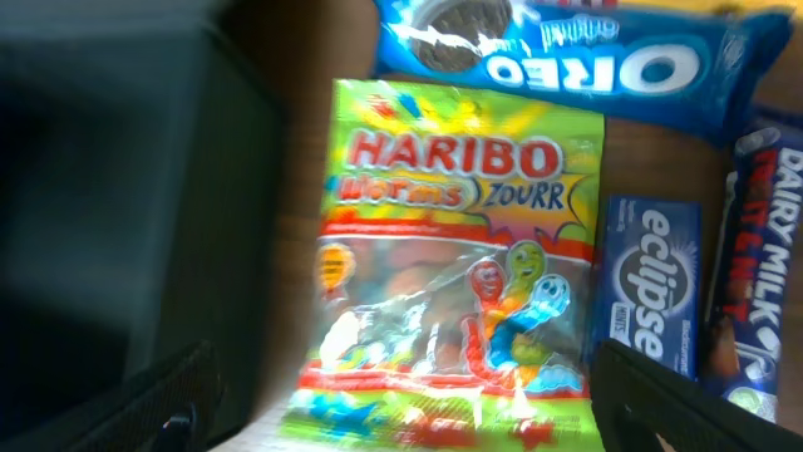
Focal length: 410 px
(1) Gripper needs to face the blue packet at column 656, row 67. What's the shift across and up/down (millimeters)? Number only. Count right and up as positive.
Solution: 111, 61
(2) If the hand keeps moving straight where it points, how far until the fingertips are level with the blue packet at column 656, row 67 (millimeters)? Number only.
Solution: 115
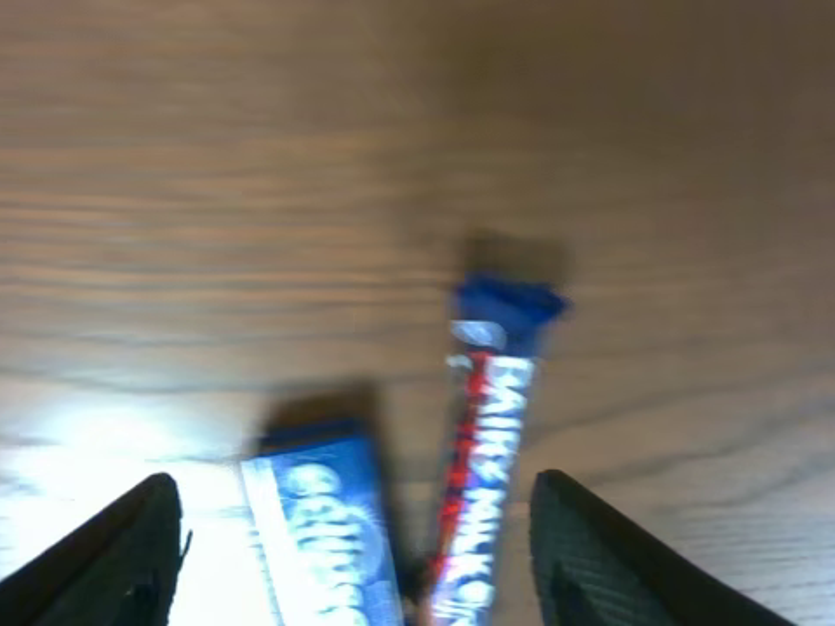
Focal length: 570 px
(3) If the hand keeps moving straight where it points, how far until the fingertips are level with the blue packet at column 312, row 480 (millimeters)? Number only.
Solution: 66
